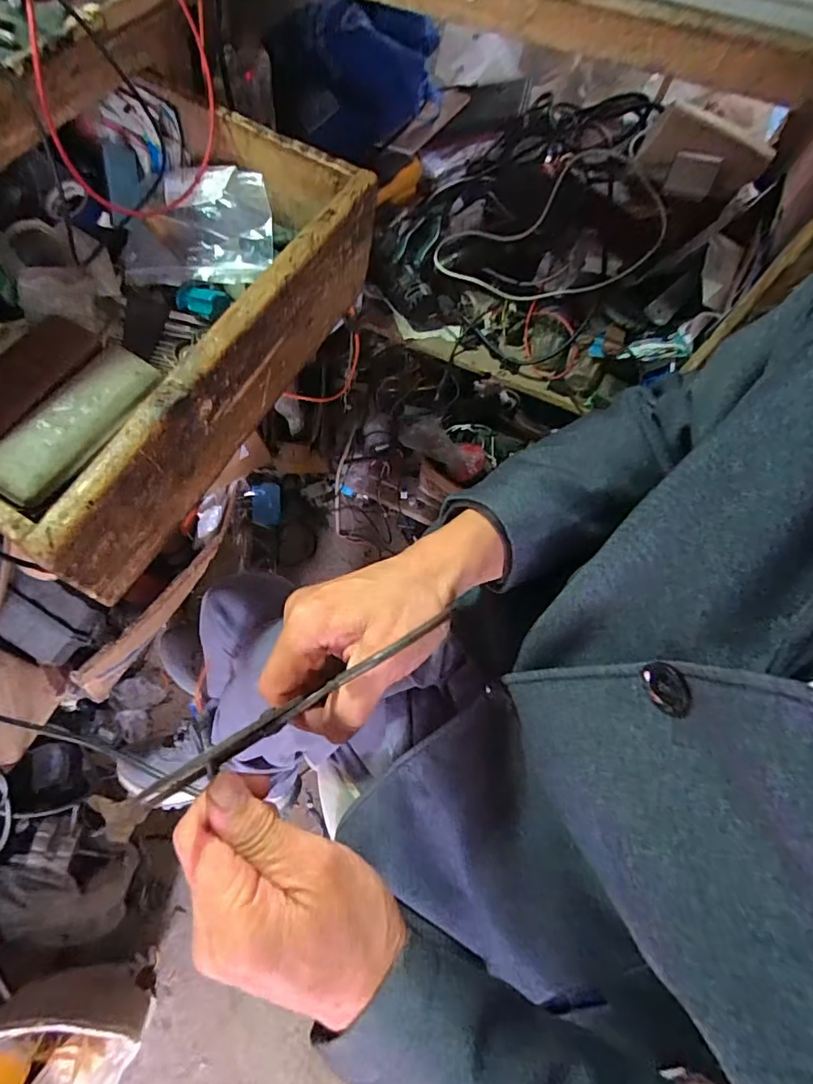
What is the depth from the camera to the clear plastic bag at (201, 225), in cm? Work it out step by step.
Edges: (127, 229), (273, 229)
Physical span across the view ≈ 13.4 cm
Span in pixels = 273 − 127 = 146 px
Focal length ≈ 530 px
Distance = focal length × physical span ÷ span in pixels = 530 × 13.4 ÷ 146 = 48.6 cm
